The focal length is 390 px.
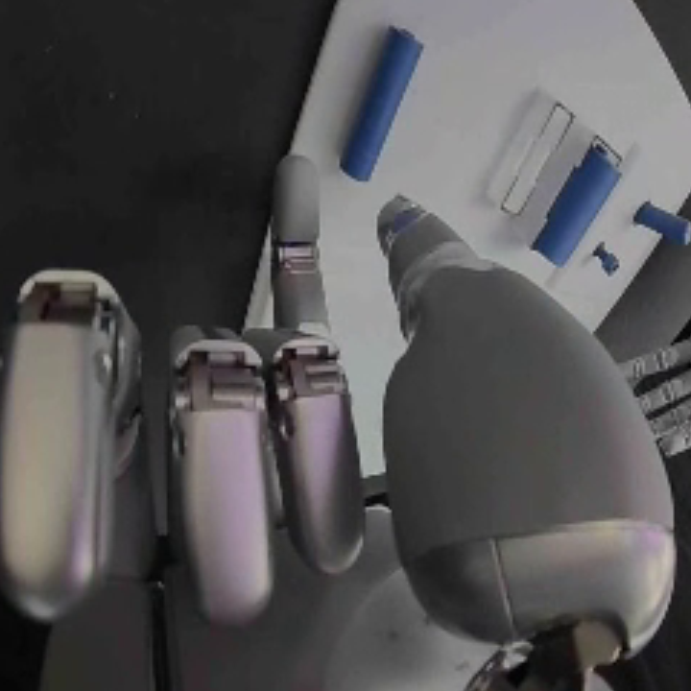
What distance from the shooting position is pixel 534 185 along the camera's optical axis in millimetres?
185

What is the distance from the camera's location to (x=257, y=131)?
13.9 cm

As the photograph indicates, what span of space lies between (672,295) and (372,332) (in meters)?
0.515

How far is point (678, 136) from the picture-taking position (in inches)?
8.52

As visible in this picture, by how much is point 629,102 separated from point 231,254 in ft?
0.808

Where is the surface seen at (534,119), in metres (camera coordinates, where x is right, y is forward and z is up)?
(0.098, 0.170, 0.092)

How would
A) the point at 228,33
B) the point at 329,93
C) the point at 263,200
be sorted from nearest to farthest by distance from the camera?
1. the point at 228,33
2. the point at 329,93
3. the point at 263,200

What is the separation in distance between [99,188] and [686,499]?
6.423 ft

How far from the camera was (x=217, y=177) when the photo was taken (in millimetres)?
146

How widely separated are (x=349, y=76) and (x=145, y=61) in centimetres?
7.6

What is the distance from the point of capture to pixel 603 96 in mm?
173

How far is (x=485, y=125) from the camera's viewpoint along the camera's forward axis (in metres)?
0.165

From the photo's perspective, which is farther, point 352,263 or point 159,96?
point 352,263

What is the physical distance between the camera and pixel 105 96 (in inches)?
4.36

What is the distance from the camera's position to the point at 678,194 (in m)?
0.268

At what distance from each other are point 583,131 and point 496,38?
0.069 meters

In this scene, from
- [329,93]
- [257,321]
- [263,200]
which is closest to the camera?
[329,93]

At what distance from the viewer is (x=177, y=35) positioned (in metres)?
0.107

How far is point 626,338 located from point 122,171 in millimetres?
585

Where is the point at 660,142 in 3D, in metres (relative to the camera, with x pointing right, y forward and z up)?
(0.239, 0.214, 0.117)

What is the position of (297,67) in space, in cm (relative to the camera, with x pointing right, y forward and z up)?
(-1.9, 12.8, 8.2)

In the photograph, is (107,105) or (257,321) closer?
(107,105)

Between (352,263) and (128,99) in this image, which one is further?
(352,263)
